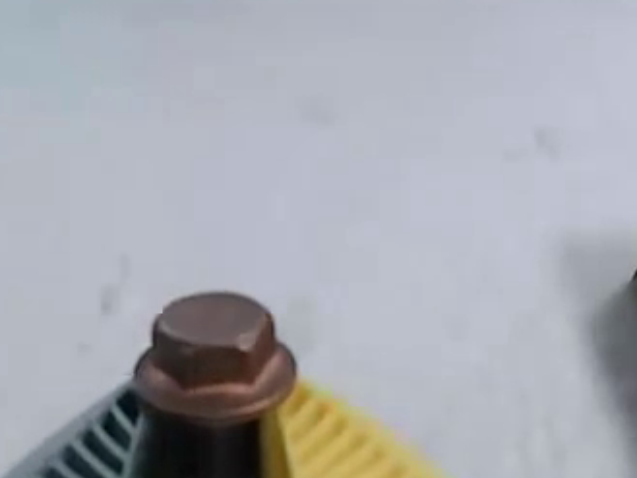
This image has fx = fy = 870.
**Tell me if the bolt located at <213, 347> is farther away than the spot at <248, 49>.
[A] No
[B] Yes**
A

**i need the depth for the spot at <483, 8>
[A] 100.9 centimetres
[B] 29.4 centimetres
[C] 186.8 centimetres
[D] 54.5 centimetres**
D

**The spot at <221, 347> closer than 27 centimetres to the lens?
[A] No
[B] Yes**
B

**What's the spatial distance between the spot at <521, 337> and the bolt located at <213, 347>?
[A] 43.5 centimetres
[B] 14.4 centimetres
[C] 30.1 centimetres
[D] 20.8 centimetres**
C

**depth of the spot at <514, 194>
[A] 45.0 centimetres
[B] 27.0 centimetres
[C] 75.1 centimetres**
A

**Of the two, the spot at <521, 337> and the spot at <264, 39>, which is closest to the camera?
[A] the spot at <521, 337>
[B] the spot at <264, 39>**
A

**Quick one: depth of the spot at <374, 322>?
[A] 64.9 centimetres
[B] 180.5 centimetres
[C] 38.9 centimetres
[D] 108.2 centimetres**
C

